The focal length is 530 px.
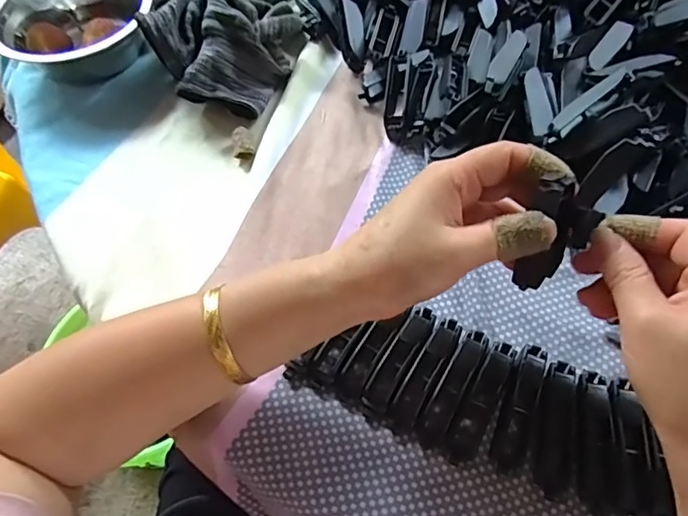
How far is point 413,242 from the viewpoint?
0.782ft

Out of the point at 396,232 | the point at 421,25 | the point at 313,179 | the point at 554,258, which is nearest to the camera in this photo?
the point at 396,232

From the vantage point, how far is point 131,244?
400mm

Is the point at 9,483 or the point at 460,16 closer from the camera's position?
the point at 9,483

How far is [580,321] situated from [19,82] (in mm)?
538

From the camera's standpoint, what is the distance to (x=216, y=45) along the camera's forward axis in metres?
0.444

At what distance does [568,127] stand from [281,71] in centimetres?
24.5

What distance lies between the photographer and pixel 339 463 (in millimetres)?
306

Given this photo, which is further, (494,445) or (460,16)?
(460,16)

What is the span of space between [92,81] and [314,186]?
0.796ft

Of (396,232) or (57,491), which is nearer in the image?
(396,232)

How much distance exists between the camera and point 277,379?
0.335 meters

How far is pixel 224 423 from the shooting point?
1.067 ft

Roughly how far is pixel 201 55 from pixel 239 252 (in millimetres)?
176

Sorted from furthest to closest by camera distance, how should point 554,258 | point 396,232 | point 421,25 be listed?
point 421,25
point 554,258
point 396,232

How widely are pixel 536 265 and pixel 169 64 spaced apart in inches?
13.25

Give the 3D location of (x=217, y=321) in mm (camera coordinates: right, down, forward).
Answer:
(-62, 31, 267)

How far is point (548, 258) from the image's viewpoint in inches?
10.56

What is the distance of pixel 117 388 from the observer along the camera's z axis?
0.886ft

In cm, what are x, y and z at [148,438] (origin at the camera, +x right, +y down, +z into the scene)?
(-10.5, 9.8, 29.8)

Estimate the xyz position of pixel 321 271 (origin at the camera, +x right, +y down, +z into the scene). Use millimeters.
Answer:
(-10, 6, 252)

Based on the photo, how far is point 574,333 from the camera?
33.1cm

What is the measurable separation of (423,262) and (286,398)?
5.63 inches
